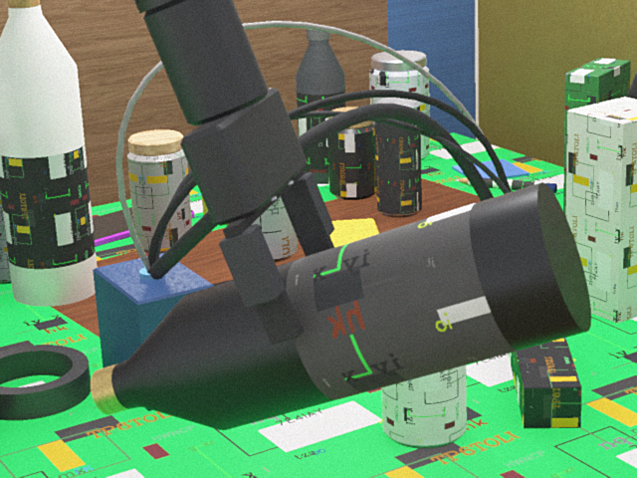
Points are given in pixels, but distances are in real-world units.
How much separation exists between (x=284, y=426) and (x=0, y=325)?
0.37m

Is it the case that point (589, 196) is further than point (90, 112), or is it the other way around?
point (90, 112)

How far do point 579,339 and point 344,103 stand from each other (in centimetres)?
59.3

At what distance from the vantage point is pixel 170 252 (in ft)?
3.66

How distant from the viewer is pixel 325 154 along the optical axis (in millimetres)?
1731

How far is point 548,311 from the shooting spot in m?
0.74

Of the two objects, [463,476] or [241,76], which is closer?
[241,76]

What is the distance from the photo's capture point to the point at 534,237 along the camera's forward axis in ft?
2.41

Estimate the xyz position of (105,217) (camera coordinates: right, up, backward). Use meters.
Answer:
(-0.253, 0.025, -1.623)

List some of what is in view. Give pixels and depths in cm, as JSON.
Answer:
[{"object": "jar", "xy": [352, 161], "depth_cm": 165.0}, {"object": "bottle", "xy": [366, 317], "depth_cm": 76.8}]

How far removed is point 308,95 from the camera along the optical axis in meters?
1.71

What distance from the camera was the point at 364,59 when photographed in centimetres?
206.5

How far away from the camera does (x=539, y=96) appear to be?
1.86m

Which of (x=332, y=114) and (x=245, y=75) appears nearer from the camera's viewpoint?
(x=245, y=75)

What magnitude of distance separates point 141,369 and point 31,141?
1.766 feet

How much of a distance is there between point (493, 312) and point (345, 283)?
87 millimetres

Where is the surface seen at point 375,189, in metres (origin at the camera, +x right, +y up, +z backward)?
(0.070, 0.060, -1.678)

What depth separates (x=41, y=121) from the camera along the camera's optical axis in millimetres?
1317
